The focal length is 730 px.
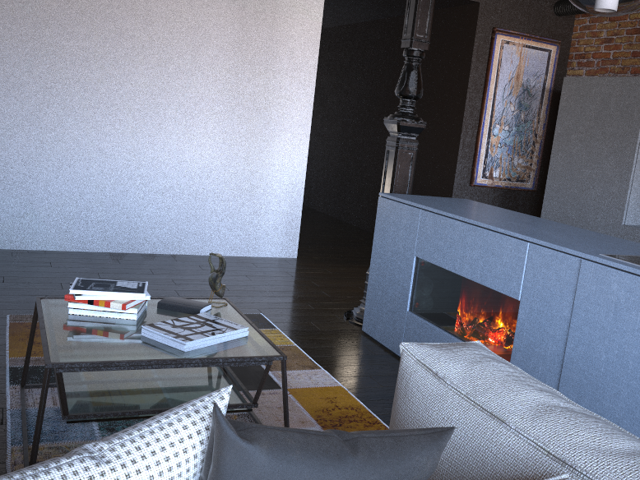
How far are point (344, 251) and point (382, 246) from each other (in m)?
2.89

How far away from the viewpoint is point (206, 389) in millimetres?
2678

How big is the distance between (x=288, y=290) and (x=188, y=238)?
1.24 meters

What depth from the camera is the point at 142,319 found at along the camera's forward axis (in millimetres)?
2733

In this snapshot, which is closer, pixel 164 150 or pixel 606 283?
pixel 606 283

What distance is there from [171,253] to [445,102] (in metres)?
3.02

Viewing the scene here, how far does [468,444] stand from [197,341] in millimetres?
1173

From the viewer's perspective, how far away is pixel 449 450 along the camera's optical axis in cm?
159

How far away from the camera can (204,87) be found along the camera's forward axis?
581 centimetres

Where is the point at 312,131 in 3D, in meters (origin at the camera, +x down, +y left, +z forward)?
(-1.50, 0.10, 10.17)

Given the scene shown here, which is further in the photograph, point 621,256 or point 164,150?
point 164,150

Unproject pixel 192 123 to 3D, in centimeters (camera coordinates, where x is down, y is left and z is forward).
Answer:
(-92, 100, 583)

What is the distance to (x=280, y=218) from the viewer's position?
6.27 meters

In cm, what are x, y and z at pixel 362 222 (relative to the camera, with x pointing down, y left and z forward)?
(-21, -50, 862)

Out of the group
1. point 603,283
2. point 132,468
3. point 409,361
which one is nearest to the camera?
point 132,468

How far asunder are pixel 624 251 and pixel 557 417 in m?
1.56

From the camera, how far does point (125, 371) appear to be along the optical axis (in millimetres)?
2773

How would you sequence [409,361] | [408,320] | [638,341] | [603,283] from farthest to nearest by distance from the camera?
[408,320] → [603,283] → [638,341] → [409,361]

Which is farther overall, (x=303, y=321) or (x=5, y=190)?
(x=5, y=190)

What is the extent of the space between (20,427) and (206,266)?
3.05 metres

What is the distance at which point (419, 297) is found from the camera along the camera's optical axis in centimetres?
376

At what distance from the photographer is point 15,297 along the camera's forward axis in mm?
4270

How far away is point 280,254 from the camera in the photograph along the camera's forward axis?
6.33 m
